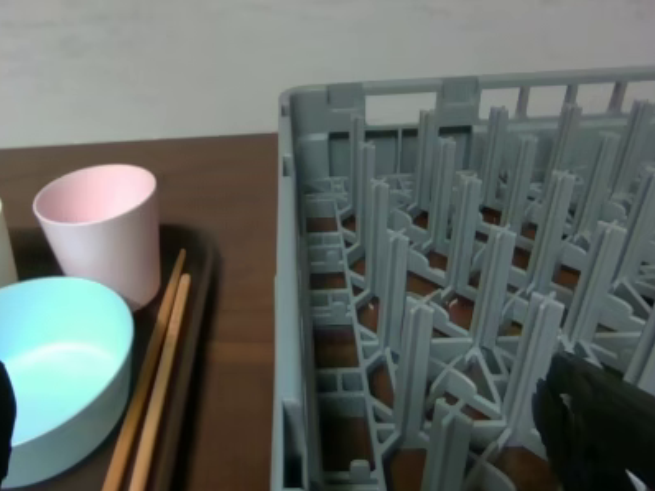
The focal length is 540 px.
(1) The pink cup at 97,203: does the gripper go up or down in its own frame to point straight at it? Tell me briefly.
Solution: You'd move down.
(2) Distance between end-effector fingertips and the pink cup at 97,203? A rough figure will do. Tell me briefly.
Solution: 0.31 metres.
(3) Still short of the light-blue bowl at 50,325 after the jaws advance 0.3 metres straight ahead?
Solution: No.
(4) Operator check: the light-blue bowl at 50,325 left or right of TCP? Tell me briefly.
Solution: For the light-blue bowl at 50,325, it's left.
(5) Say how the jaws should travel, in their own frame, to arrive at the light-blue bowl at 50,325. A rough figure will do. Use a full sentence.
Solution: Go 0.14 metres to the left, 0.13 metres down and 0.20 metres forward.
